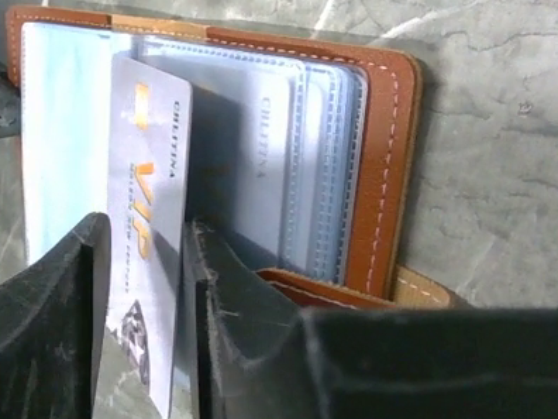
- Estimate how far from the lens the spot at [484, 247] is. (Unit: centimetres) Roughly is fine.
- 12 cm
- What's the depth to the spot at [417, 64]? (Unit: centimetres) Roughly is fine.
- 12 cm
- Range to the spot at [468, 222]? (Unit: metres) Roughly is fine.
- 0.12 m
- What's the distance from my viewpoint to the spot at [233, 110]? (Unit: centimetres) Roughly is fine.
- 14 cm
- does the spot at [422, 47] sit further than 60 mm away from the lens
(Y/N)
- Y
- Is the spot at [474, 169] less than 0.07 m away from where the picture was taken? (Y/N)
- N
